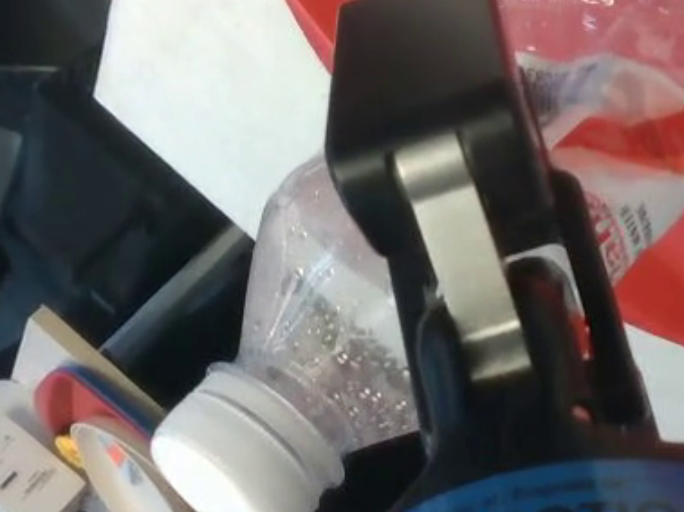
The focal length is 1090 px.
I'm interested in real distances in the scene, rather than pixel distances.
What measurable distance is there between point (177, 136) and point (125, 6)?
8.4cm

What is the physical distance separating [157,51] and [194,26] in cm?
4.3

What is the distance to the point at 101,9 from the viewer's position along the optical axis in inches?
79.65

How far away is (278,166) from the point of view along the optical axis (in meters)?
0.583

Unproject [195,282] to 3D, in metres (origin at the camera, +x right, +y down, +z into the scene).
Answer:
(-0.214, 0.038, 1.608)

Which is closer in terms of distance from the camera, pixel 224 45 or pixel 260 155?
pixel 224 45

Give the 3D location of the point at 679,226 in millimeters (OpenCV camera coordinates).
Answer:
(132, -12, 427)

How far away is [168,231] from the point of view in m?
1.477

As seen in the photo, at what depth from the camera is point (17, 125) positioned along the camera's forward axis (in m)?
2.124

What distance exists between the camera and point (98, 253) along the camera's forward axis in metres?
1.560

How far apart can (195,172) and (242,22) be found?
0.142 m

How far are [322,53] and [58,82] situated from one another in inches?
40.38

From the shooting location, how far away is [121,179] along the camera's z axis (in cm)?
142.2

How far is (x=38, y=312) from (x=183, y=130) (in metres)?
0.653

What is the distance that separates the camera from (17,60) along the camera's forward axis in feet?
7.710

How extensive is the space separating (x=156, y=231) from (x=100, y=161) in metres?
0.116

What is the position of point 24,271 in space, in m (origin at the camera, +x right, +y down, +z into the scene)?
(-0.871, 0.043, 3.045)

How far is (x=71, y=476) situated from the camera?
1.356 m

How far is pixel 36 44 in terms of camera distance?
2256 mm
